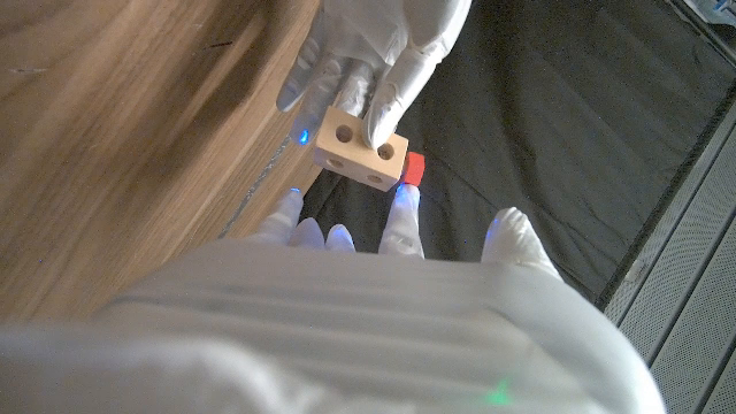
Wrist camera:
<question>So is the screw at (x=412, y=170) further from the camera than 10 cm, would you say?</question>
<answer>Yes.</answer>
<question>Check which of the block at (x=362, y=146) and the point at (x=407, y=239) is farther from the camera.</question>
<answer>block at (x=362, y=146)</answer>
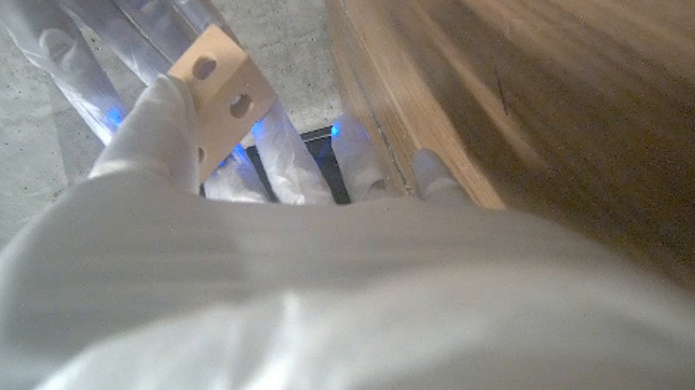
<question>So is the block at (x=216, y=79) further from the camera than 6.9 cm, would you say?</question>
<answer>Yes.</answer>
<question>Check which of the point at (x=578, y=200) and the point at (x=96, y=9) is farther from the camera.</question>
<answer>point at (x=96, y=9)</answer>
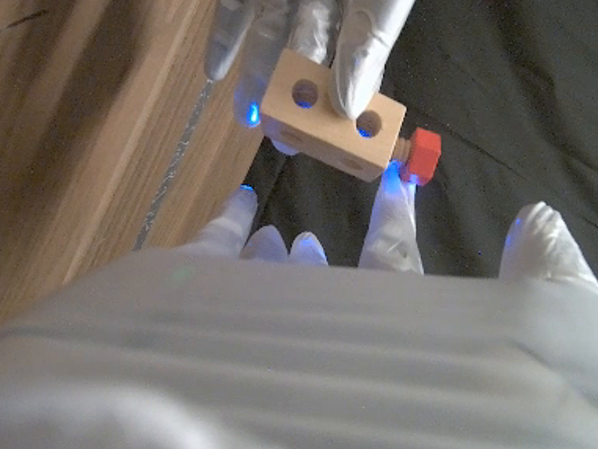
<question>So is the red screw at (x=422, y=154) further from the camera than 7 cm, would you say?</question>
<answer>Yes.</answer>
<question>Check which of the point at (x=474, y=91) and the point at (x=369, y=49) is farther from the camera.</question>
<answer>point at (x=474, y=91)</answer>
